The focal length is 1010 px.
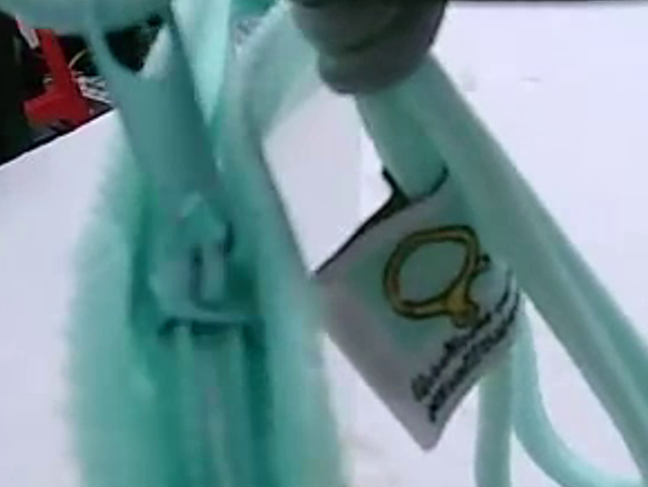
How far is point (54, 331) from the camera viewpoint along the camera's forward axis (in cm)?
43.4

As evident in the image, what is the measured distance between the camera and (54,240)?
0.49m

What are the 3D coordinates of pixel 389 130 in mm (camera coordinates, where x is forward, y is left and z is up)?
(117, -8, 13)

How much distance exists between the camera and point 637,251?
44.9cm

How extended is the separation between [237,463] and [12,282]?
39.7 centimetres

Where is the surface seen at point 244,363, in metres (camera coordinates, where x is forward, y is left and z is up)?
(0.094, 0.007, -0.011)

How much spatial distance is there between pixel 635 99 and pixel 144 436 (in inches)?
20.42

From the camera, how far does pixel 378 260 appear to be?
0.12 metres

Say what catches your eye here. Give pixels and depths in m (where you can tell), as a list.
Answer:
- zip slider (184, 278)
- little tag (425, 309): 0.126 m

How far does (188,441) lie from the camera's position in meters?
0.09

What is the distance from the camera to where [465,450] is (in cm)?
36.3

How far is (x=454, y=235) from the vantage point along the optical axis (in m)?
0.12

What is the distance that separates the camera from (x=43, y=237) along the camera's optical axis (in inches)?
19.51
